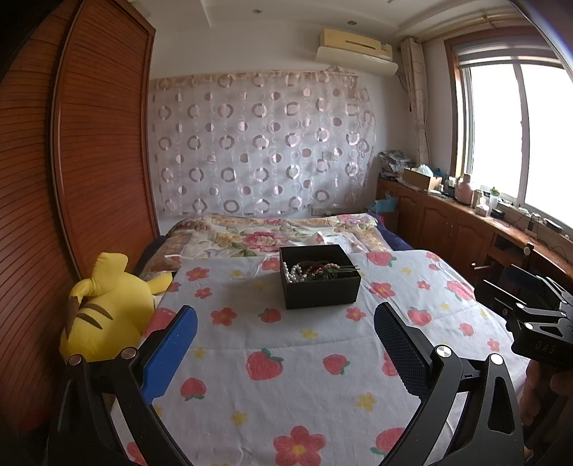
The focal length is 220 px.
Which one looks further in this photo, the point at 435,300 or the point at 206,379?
the point at 435,300

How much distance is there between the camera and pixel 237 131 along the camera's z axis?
1.851m

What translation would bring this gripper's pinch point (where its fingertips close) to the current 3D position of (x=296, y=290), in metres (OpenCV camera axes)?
(0.016, 0.039, 0.214)

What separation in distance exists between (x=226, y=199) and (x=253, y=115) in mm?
866

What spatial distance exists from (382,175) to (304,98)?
116.8 centimetres

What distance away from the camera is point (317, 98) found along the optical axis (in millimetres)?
1803

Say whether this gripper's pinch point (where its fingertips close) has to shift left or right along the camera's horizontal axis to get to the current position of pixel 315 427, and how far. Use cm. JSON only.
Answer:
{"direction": "right", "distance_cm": 3.2}

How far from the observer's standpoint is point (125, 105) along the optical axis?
70.4cm

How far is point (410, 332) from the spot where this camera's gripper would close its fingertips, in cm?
7.5

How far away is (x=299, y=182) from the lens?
2156 mm

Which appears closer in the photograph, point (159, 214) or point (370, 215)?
point (370, 215)

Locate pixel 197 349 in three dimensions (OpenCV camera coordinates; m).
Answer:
(-0.129, 0.152, 0.275)

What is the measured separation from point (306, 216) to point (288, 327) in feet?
6.705

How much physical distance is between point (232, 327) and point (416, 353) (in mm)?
302

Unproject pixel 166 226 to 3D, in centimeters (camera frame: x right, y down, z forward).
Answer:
(-127.4, -19.2, 210.5)

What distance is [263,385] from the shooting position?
231 mm

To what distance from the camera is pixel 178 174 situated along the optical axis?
192.4 cm

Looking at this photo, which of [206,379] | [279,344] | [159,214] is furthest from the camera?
[159,214]

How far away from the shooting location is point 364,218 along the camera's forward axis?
1.491 metres

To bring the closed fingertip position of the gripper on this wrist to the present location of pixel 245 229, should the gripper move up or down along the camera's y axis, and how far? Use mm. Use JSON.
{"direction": "up", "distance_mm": 123}

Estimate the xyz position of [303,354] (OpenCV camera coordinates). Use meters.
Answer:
(0.024, 0.152, 0.277)

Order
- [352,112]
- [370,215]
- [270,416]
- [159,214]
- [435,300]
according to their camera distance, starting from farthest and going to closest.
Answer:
[159,214] > [352,112] > [370,215] > [435,300] > [270,416]

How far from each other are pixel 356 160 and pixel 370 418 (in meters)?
2.287

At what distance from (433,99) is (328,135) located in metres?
1.242

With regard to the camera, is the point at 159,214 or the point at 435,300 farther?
the point at 159,214

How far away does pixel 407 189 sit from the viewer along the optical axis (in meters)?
1.766

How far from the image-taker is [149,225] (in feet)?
3.726
